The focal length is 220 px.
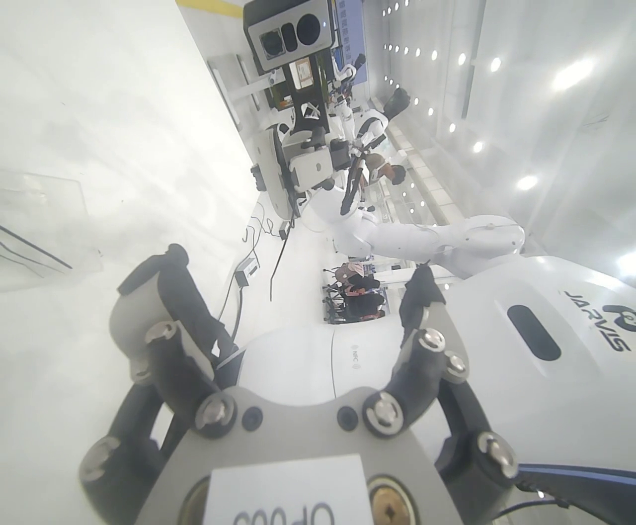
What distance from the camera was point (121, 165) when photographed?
0.302 m

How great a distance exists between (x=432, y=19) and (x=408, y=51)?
772mm

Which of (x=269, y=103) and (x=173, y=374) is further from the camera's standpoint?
(x=269, y=103)

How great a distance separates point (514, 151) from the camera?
3923 mm

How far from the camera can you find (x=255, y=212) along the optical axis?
208.6 cm

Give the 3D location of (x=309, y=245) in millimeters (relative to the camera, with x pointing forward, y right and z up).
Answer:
(3656, 65, 246)

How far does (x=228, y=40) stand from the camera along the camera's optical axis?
2085 millimetres

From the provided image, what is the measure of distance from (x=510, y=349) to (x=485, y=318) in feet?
0.151

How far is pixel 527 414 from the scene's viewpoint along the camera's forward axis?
9.46 inches

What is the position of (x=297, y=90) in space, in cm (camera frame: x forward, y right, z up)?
(22.6, -0.8, 17.4)

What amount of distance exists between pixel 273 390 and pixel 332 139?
0.363 meters

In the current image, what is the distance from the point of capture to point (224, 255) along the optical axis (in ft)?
1.595

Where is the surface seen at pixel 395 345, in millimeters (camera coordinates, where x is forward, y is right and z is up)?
(355, 143, -135)

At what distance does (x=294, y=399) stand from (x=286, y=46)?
1.378 ft

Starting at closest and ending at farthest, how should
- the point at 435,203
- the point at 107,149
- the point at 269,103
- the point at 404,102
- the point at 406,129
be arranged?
the point at 107,149 < the point at 404,102 < the point at 269,103 < the point at 435,203 < the point at 406,129

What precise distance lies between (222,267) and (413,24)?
761.1cm

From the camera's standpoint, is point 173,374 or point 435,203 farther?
point 435,203

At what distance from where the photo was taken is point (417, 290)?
10.7cm

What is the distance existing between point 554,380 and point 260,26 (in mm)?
428

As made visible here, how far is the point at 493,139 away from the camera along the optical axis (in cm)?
420.3

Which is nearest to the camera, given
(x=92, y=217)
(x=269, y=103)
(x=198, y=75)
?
(x=92, y=217)

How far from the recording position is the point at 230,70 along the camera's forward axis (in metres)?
2.027

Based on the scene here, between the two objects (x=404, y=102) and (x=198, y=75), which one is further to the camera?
(x=404, y=102)
